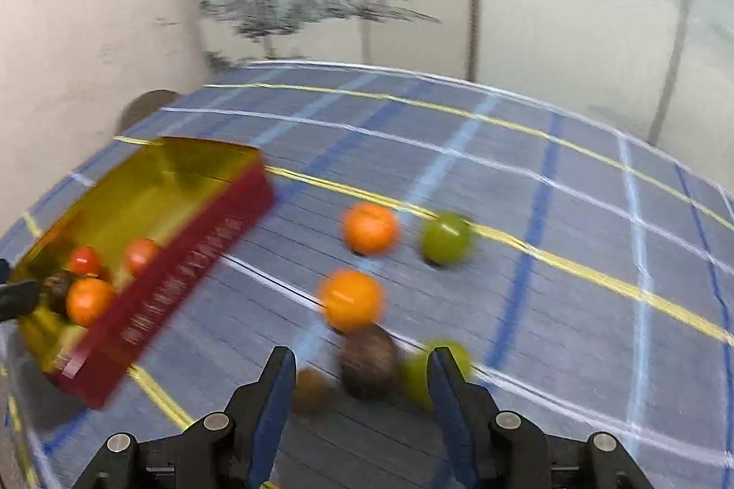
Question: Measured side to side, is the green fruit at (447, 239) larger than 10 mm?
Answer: yes

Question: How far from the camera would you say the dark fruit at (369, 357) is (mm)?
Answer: approximately 160 mm

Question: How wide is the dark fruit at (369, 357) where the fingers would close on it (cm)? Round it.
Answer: approximately 3 cm

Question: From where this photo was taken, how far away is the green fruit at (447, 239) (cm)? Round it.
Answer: approximately 21 cm

